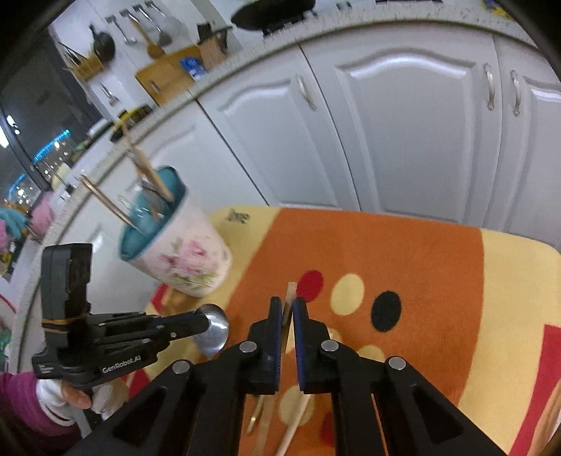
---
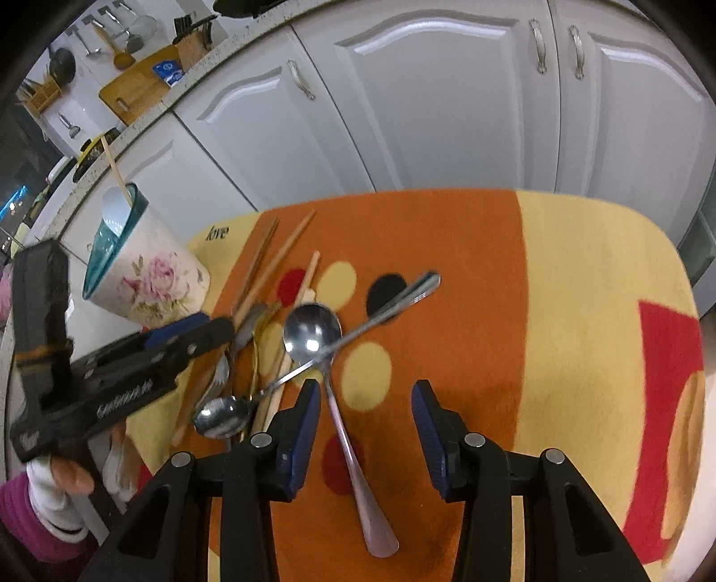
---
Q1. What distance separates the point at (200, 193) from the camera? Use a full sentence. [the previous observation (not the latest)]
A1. The point at (200, 193) lies at roughly 728 millimeters from the camera.

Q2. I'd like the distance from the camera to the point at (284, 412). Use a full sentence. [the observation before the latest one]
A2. Along the camera's viewing axis, the point at (284, 412) is 146 millimeters out.

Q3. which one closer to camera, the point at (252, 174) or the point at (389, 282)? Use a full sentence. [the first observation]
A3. Checking the point at (252, 174) against the point at (389, 282), the one with less depth is the point at (389, 282).

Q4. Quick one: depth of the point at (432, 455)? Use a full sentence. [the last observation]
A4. In camera coordinates, the point at (432, 455) has a depth of 80 millimeters.

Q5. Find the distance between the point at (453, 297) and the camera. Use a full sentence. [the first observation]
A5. The point at (453, 297) lies at roughly 138 millimeters from the camera.

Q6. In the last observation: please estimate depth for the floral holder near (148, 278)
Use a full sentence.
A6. From where the picture was taken, the floral holder near (148, 278) is about 190 millimeters away.

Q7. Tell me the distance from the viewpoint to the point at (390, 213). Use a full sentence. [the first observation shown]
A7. The camera is separated from the point at (390, 213) by 666 millimeters.

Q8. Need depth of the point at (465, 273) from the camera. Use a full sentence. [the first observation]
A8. The estimated depth of the point at (465, 273) from the camera is 142 millimeters.

